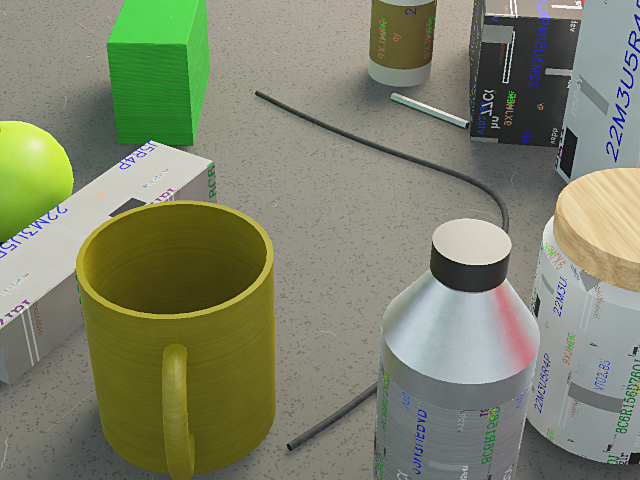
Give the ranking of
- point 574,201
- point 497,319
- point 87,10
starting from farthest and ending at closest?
point 87,10, point 574,201, point 497,319

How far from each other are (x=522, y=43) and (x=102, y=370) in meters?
0.377

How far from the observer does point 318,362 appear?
538 mm

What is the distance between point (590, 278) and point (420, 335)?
3.56 inches

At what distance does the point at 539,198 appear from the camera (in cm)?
66.9

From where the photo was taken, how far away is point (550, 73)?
68.9 cm

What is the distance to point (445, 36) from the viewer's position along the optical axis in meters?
0.872

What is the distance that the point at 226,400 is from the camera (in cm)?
45.5

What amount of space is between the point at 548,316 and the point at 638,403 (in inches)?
2.18

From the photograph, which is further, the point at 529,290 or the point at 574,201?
the point at 529,290

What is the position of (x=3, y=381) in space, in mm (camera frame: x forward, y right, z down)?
(522, -164, 73)

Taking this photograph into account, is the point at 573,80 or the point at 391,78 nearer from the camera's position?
the point at 573,80

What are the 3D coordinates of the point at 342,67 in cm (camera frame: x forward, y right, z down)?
(82.1, 1.8, -14.1)

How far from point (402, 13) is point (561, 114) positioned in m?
0.146

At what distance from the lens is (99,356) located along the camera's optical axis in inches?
17.74

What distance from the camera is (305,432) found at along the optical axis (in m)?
0.493

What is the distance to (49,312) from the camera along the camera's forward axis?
53.0 centimetres
